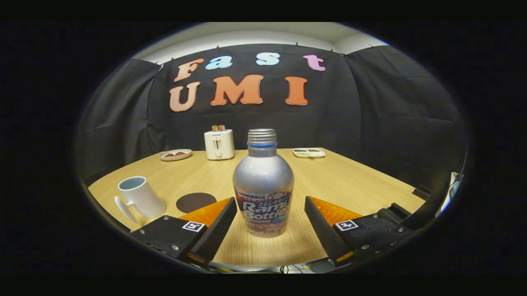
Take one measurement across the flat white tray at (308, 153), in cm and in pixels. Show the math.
Real span ≈ 17.3 cm
Opposite edges: (293, 153), (325, 153)
Span in pixels = 325 - 293 = 32 px
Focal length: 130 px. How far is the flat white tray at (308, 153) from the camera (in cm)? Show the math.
Distance from the camera = focal length × real span / span in pixels = 130 × 17.3 / 32 = 70.3 cm
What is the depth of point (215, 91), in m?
0.824
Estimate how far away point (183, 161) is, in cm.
61.5
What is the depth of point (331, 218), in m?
0.088
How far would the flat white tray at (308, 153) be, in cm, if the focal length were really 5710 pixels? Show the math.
Distance from the camera = focal length × real span / span in pixels = 5710 × 17.3 / 32 = 3087.0 cm
